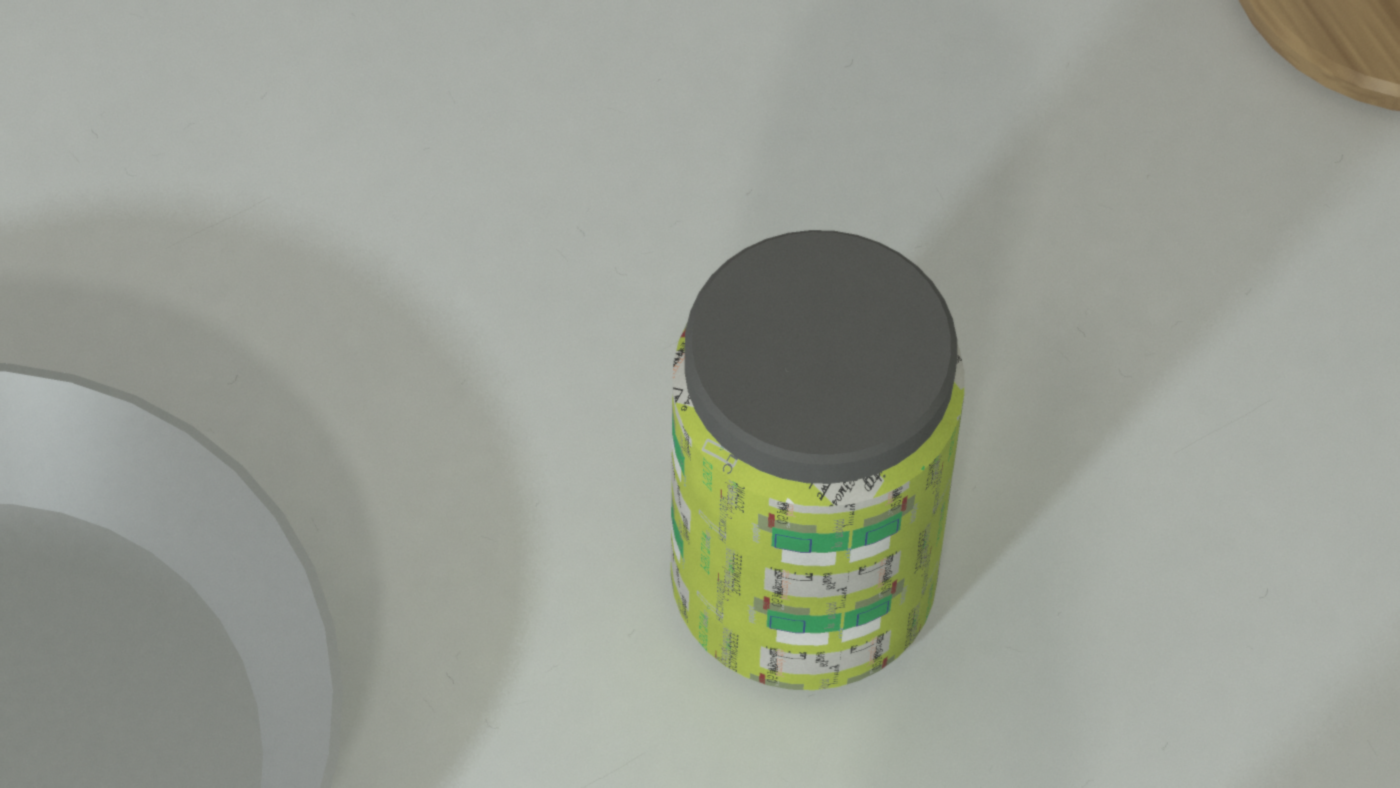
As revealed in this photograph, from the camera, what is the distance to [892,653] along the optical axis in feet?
3.710

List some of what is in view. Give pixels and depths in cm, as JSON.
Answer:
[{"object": "jar", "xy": [812, 458], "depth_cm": 101.5}]

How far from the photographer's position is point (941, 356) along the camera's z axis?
1031mm

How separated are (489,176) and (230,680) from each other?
201 millimetres

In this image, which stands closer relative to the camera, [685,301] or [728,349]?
[728,349]

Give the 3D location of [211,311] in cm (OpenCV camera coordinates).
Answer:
(-15.8, -2.7, 120.4)

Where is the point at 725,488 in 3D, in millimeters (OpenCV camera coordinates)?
(7, 26, 1040)

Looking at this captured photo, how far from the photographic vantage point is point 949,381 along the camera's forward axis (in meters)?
1.028

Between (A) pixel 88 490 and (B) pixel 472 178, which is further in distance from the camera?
(B) pixel 472 178

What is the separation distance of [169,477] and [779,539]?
0.206m

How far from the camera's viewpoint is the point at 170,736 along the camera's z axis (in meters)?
1.123

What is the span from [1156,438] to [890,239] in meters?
0.111

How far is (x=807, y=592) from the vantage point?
3.527 ft

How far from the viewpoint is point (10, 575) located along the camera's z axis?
1150mm

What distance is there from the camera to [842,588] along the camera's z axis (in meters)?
1.074

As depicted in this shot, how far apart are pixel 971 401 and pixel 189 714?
267 millimetres

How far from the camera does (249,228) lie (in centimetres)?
122.0

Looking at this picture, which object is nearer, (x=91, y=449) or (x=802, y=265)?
(x=802, y=265)
